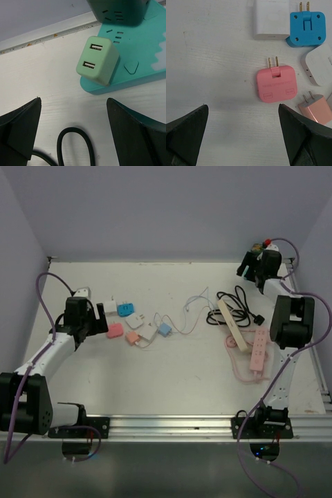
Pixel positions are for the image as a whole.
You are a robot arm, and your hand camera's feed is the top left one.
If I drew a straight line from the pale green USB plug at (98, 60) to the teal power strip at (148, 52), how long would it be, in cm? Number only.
6.5
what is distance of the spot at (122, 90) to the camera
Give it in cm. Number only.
19.3
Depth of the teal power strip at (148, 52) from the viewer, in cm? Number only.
15.0
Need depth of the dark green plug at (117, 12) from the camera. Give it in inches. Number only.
5.7
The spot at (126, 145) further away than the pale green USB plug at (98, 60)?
no
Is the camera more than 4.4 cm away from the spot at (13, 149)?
yes
